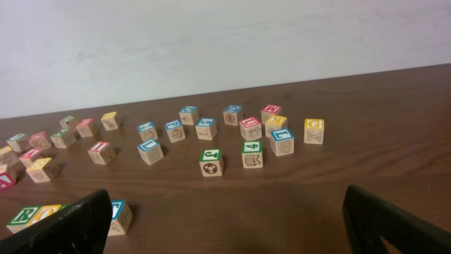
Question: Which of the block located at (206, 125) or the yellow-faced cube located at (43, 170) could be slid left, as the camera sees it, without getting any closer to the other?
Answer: the yellow-faced cube

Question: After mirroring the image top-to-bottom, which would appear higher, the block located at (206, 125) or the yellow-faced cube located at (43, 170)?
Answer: the yellow-faced cube

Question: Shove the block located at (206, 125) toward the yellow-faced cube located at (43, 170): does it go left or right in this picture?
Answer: left

